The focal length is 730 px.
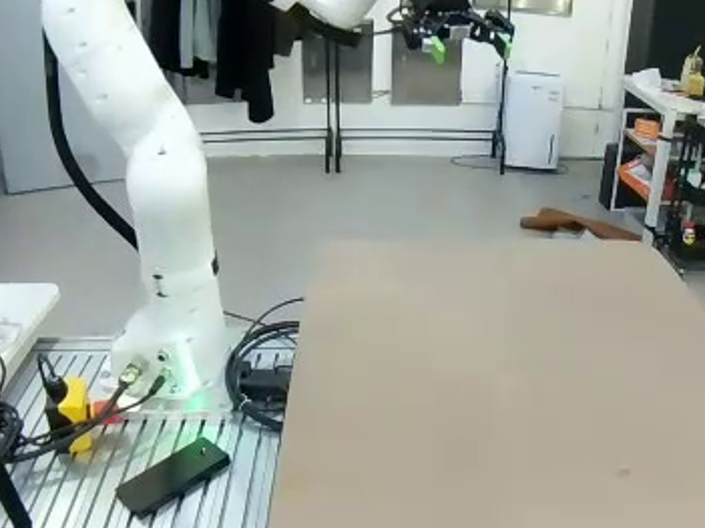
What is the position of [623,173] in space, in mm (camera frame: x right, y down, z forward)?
(1372, -491, 3487)

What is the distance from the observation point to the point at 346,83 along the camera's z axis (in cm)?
432.2

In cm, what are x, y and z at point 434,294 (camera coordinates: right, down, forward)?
(11.8, 4.3, 103.1)

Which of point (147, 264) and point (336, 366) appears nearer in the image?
point (336, 366)

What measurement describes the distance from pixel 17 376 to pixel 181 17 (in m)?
3.257

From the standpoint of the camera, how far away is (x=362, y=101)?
437.6 cm

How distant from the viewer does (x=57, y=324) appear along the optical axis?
276.3cm

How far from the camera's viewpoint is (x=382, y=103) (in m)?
4.367

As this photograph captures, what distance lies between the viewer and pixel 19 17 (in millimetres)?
3959

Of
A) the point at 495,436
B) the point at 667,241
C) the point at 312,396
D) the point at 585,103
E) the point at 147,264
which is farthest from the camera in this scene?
the point at 585,103

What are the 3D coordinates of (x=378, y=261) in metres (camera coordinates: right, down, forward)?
(0.041, -0.003, 1.135)

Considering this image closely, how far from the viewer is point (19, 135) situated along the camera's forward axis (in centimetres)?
424.7

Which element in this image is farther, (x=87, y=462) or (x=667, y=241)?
(x=667, y=241)

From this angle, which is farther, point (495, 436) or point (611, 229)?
point (611, 229)

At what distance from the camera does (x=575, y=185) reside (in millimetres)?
4026

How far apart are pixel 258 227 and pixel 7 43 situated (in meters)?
2.179

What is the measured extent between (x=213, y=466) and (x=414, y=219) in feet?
9.015

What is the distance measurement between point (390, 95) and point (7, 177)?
8.289 ft

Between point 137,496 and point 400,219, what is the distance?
281.2 centimetres

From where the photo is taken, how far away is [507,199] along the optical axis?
382.0 cm

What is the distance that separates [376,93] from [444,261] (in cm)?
339.7

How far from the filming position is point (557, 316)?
0.966 metres

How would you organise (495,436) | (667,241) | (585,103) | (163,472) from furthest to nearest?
1. (585,103)
2. (667,241)
3. (163,472)
4. (495,436)
